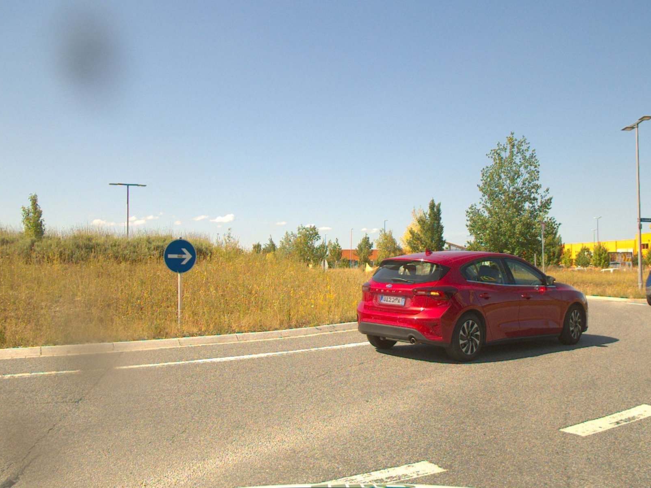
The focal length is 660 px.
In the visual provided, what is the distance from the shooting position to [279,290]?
50.6 ft

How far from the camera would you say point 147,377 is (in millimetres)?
7780

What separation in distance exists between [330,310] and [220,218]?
3.17 m

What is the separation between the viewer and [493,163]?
52.8 m

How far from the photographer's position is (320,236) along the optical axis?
75598 mm

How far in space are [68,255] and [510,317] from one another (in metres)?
11.5

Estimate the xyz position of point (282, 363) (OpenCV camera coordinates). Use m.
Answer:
(-0.57, 1.51, 8.73)

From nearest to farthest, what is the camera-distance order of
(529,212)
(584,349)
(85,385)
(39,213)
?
(85,385), (584,349), (39,213), (529,212)

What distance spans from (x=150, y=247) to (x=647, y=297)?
49.0 ft

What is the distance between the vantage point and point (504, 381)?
741cm

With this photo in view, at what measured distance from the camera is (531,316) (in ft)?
32.0

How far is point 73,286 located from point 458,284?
834 cm

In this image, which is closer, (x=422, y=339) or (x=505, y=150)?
(x=422, y=339)

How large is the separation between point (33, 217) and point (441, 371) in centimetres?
1515

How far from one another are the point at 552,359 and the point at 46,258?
12.6m

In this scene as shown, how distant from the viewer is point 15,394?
22.8ft

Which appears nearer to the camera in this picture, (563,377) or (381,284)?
(563,377)

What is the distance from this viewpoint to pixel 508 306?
30.7ft

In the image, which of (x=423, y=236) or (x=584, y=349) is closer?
(x=584, y=349)

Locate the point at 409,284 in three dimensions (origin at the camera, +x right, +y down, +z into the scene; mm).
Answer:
(1110, 506, 8650)

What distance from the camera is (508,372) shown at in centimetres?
803

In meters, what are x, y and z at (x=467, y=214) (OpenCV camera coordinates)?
(11.39, -2.25, 52.76)

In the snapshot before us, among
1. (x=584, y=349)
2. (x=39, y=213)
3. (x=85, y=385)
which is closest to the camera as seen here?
(x=85, y=385)
